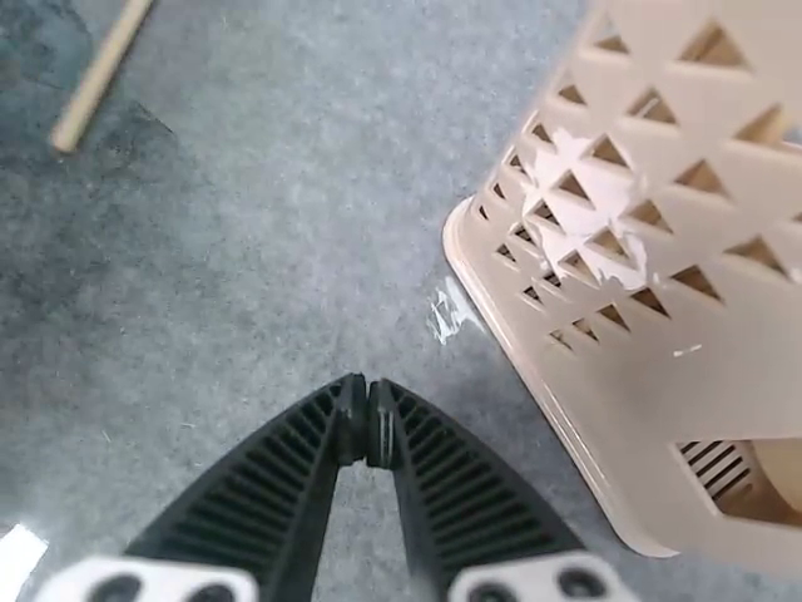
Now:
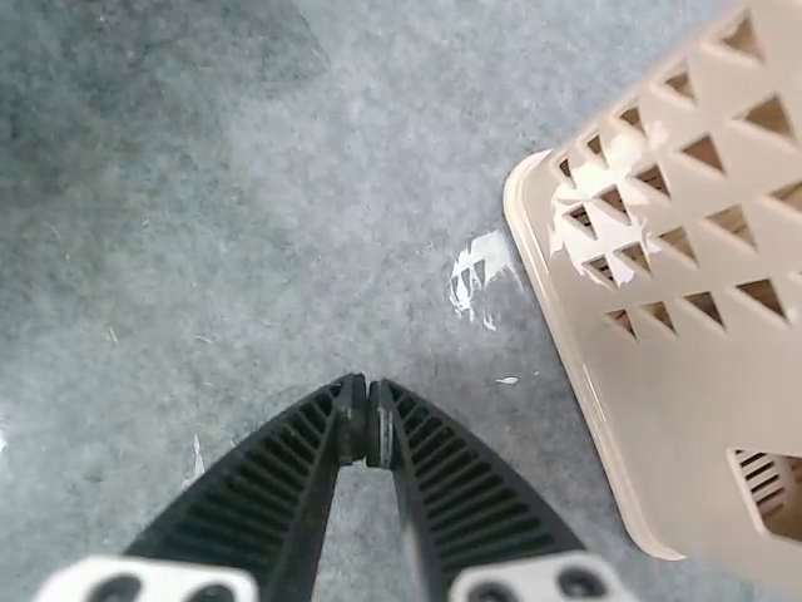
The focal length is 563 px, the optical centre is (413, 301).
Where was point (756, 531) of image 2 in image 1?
[711, 514]
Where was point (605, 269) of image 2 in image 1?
[535, 295]
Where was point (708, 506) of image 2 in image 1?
[671, 498]
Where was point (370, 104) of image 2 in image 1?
[308, 185]
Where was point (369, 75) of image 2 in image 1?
[303, 160]
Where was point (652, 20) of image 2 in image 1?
[557, 57]
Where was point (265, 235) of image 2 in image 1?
[230, 320]
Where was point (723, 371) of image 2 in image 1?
[642, 372]
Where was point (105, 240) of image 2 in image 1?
[89, 351]
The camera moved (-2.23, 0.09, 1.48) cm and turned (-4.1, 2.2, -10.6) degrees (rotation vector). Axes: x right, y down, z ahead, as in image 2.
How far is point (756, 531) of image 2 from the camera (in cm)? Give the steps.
Same point in image 1: (711, 514)
Lens distortion: small
Corrected for the turn = (711, 514) rotated by (4.1, -2.2, 10.6) degrees = (638, 512)
Parallax in x = 638 - 756 = -118 px
Pixels from centre = 638 - 413 = 225 px
Depth = (focal length · move right - pixels from centre · move ahead) / parallax = (563 · (-2.23) - 225 · 1.48) / (-118) = (-1255.49 - 333) / (-118) = -1588.49 / (-118) = 13.5 cm
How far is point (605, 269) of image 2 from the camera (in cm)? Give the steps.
Same point in image 1: (535, 295)
Lens distortion: small
Corrected for the turn = (535, 295) rotated by (4.1, -2.2, 10.6) degrees = (516, 276)
Parallax in x = 516 - 605 = -89 px
Pixels from centre = 516 - 413 = 103 px
Depth = (focal length · move right - pixels from centre · move ahead) / parallax = (563 · (-2.23) - 103 · 1.48) / (-89) = (-1255.49 - 152.44) / (-89) = -1407.93 / (-89) = 15.8 cm
